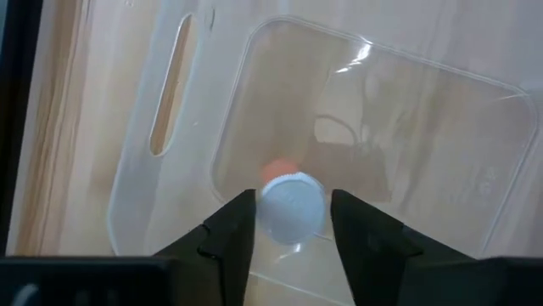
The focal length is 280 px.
vertical offset, wrist-cam image, gripper line to the white-capped bottle near [290, 202]
Measure in centimetres. Use a full sentence.
The up/down offset of the white-capped bottle near [290, 202] from the tool axis, in the gripper's own frame, is 0.3 cm up.
What distance is the white-capped bottle near [290, 202] from the camera at in centimetres? Use a full sentence.
The estimated depth of the white-capped bottle near [290, 202] from the camera is 10.5 cm.
Q: lateral offset of the white-capped bottle near [290, 202] from the end effector's fingertips. Measure in centimetres. Use a full sentence.
The arm's lateral step to align the jaws with the white-capped bottle near [290, 202] is 0.4 cm to the left.
